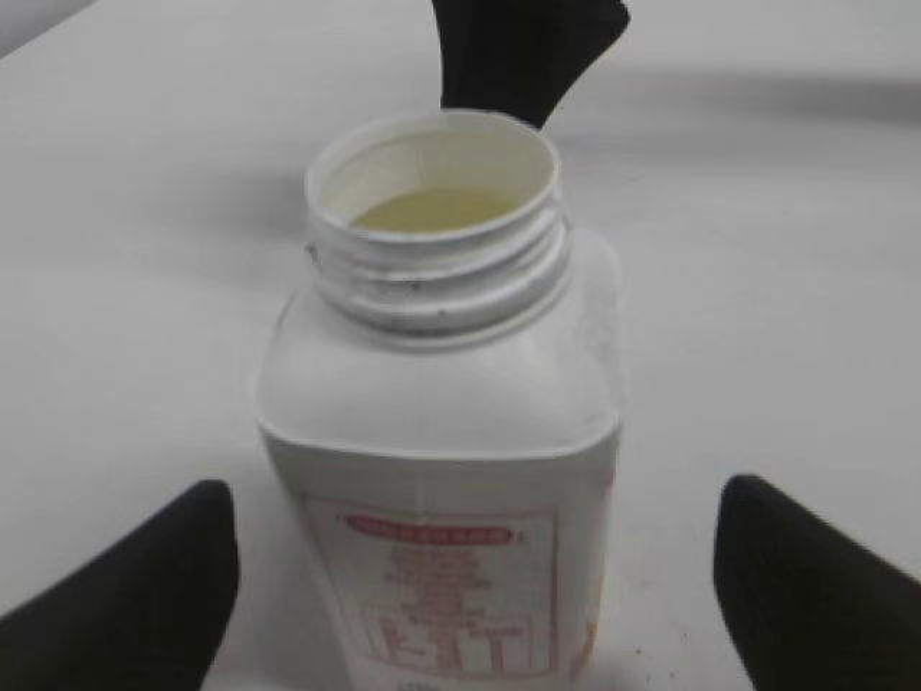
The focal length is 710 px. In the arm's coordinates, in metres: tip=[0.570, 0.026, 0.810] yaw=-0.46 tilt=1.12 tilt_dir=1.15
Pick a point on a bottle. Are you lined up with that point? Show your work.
Bottle: at (439, 392)
Going straight down, the gripper lands at: (476, 531)
Error right in the image ≈ -0.003 m
Error up in the image ≈ 0.003 m
Image right, in the arm's axes = (cos(yaw), sin(yaw)) = (cos(-0.46), sin(-0.46)) = (0.896, -0.444)
Image up, in the arm's axes = (-sin(yaw), cos(yaw)) = (0.444, 0.896)
Move = error right * image right + error up * image up = -0.003 * (0.896, -0.444) + 0.003 * (0.444, 0.896) = (-0.001, 0.004) m
New position = tip + move = (0.570, 0.026) + (-0.001, 0.004) = (0.569, 0.030) m
Length of the move = sqrt((-0.001)^2 + 0.004^2) = 0.004 m
Lined up (within 0.02 m)? 0.004 < 0.02, so yes
